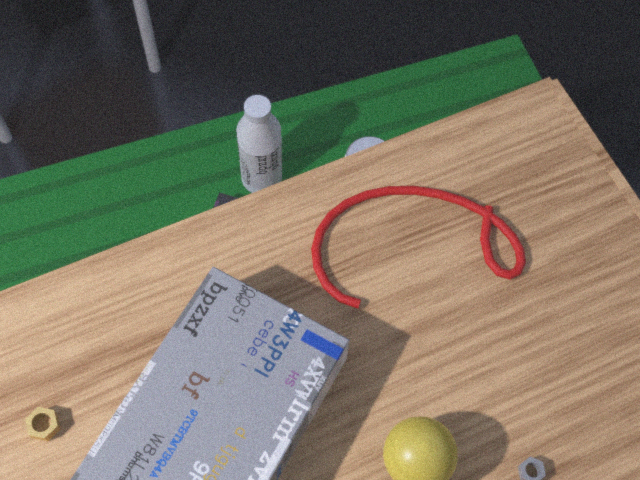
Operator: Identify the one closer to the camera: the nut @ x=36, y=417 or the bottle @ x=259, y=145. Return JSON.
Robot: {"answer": "nut"}
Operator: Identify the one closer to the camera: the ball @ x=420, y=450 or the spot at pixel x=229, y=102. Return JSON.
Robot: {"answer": "ball @ x=420, y=450"}
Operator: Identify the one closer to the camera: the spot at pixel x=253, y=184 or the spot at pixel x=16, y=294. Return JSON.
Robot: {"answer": "spot at pixel x=16, y=294"}
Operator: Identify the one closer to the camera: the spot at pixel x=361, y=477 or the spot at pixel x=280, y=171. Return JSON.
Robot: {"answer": "spot at pixel x=361, y=477"}
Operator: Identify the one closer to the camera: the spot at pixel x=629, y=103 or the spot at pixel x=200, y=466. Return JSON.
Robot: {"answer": "spot at pixel x=200, y=466"}
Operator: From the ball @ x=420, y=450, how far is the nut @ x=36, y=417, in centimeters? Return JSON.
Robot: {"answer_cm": 21.3}
